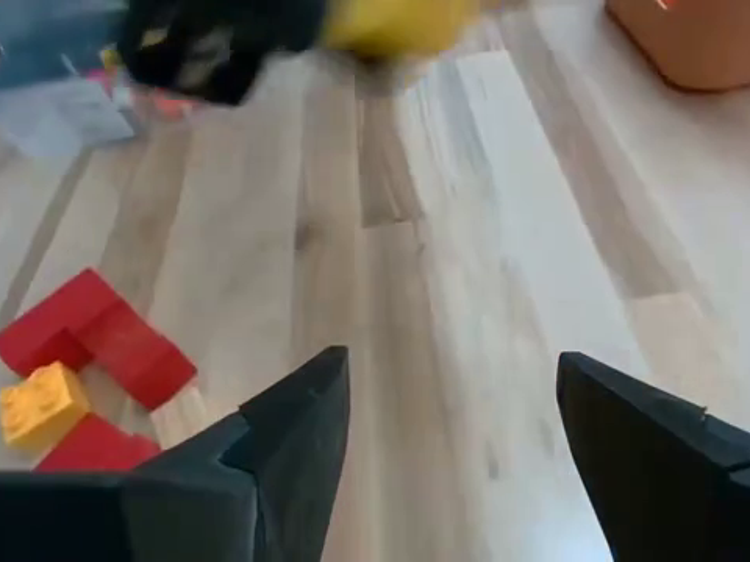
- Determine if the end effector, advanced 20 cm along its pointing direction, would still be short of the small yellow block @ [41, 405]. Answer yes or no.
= No.
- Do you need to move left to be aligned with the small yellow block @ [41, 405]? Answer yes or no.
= Yes.
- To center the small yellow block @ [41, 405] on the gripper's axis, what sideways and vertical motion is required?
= 19.0 cm left; 8.4 cm down.
